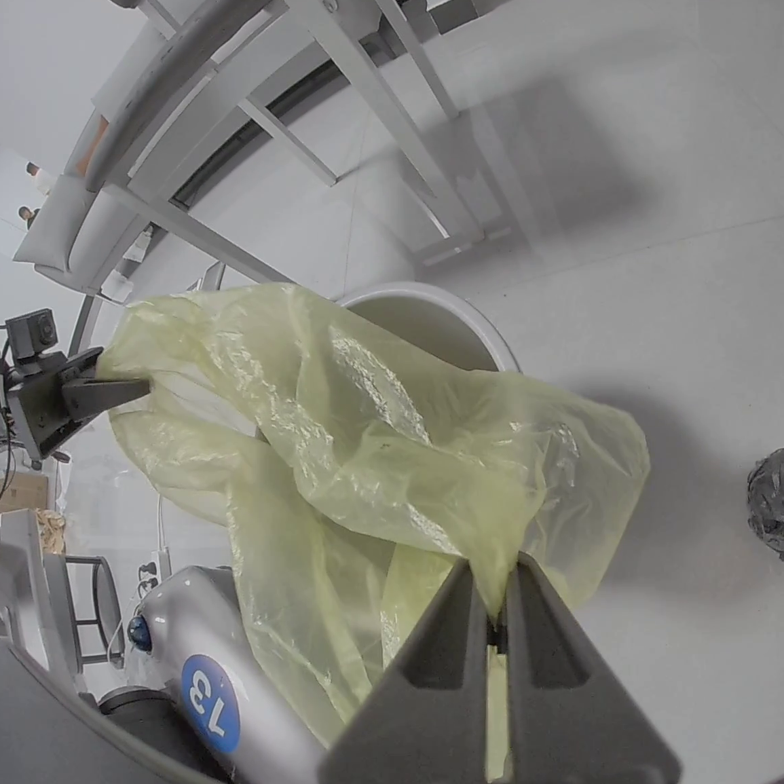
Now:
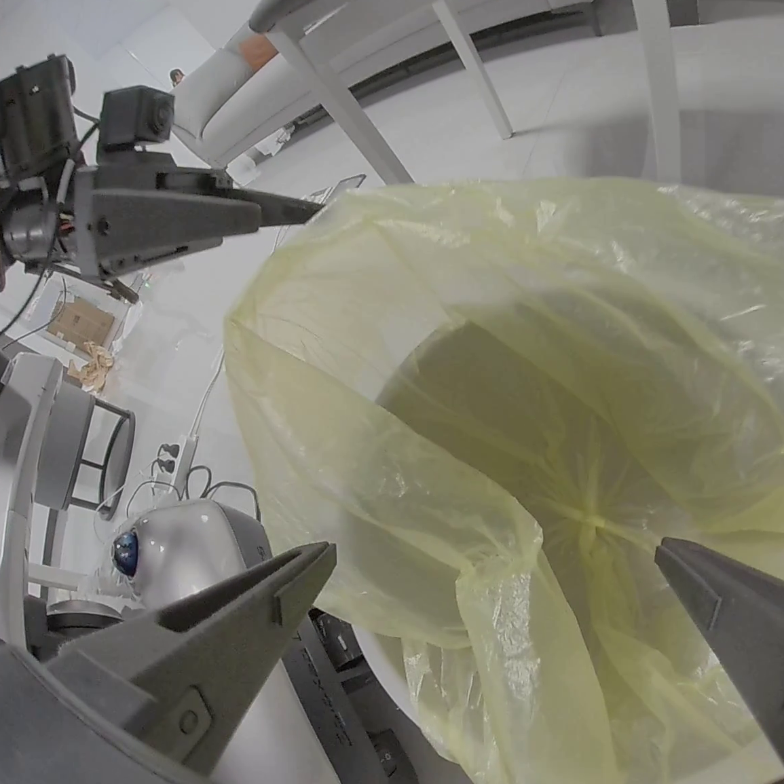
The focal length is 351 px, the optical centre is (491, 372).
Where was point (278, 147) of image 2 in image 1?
[143, 252]
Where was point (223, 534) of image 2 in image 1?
[208, 589]
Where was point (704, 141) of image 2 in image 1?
[489, 131]
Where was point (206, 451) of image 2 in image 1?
[179, 560]
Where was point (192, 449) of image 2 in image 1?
[167, 560]
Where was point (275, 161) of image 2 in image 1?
[145, 267]
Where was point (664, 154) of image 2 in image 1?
[425, 171]
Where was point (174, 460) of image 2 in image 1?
[155, 576]
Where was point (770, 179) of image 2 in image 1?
[548, 143]
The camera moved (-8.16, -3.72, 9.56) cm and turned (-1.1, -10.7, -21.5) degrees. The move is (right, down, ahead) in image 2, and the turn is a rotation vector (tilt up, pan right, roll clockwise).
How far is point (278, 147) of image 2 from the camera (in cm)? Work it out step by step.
Same point in image 1: (143, 252)
Lens distortion: too large to triangulate
Depth ≈ 172.7 cm
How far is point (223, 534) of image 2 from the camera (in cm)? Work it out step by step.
Same point in image 1: (208, 589)
Lens distortion: too large to triangulate
Depth ≈ 23.8 cm
